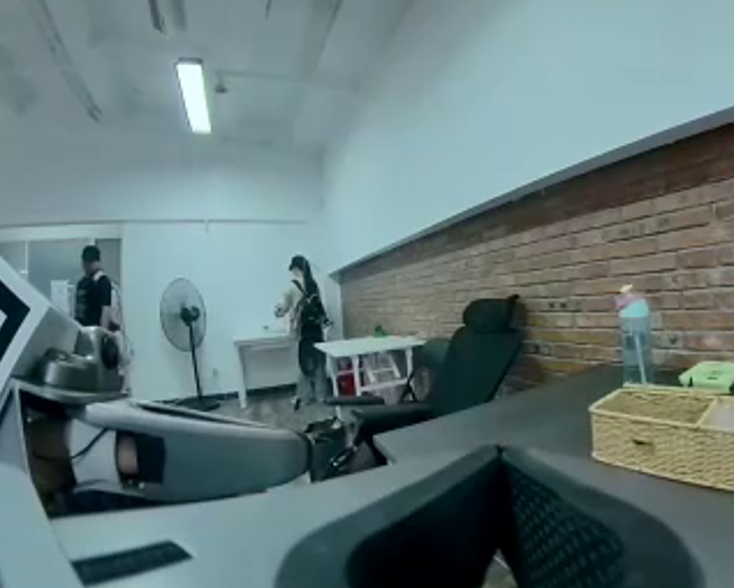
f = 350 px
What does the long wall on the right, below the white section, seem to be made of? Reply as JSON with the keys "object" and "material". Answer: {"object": "lower right wall", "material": "brick"}
For this image, determine the depth of the spot at (473, 445). Answer: 62.9 cm.
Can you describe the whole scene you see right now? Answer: I see an indoor room with pale walls, a lit ceiling light and a dark desk surface on the right holding a woven container and a bottle. Further back there are a black reclined chair, white tables, a standing fan and two people. Parts of some grey and black equipment fill much of the foreground.
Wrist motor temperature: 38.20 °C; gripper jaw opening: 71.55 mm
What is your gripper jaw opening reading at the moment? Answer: 71.55 mm
The basket @ (702, 441) is how far from the camera? Answer: 28.5 cm.
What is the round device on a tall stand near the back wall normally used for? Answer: Blowing air to cool people
